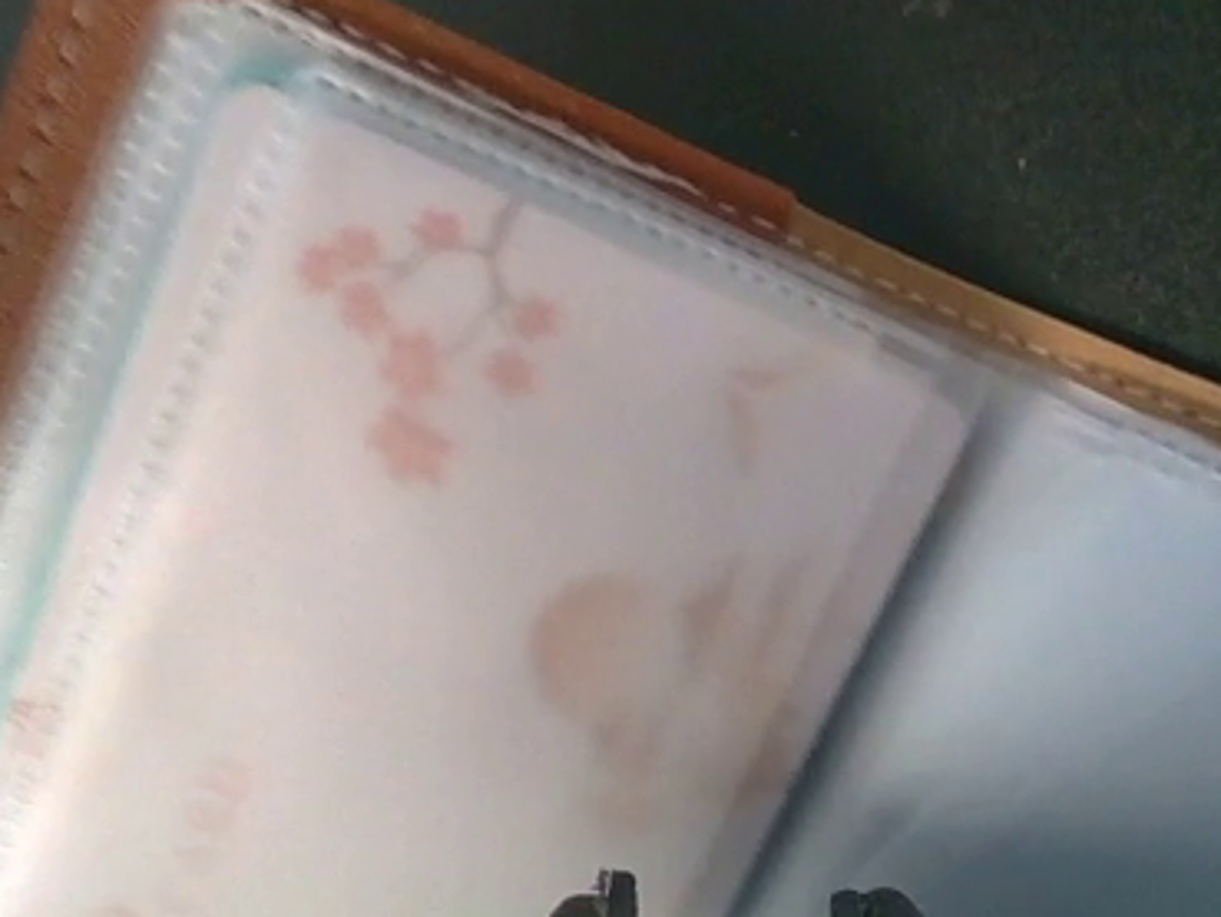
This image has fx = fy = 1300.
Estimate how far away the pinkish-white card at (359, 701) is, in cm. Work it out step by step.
Real size ~ 5.7 cm
Edges: (53, 587), (751, 848)
Apparent size = sqrt((751 - 53)**2 + (848 - 587)**2) = 745 px
Depth = focal length * real size / apparent size = 1300 * 5.7 / 745 = 9.9 cm
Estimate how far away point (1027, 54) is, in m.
0.107
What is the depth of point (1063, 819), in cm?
9.0
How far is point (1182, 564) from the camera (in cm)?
8.8
